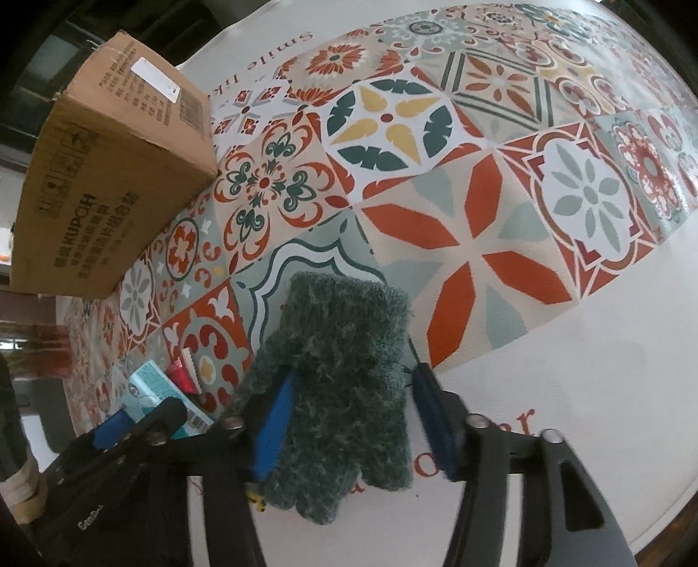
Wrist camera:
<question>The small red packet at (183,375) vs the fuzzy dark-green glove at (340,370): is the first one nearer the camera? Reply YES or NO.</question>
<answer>NO</answer>
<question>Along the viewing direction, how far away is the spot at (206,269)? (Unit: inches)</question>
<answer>~7 in</answer>
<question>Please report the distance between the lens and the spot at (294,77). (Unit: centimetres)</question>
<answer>~17 cm</answer>
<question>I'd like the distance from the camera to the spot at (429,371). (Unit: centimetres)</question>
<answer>~11 cm</answer>
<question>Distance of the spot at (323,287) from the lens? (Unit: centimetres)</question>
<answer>~11 cm</answer>
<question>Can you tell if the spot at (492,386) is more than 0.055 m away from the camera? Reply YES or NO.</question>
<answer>YES</answer>
